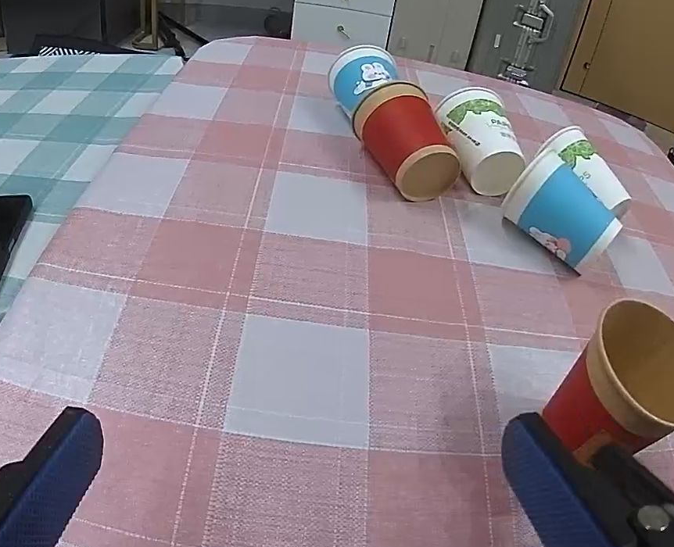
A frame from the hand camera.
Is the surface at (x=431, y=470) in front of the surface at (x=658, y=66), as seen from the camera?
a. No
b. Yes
b.
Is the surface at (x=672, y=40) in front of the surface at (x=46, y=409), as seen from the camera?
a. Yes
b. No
b.
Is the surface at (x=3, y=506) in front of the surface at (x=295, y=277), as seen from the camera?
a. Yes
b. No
a.
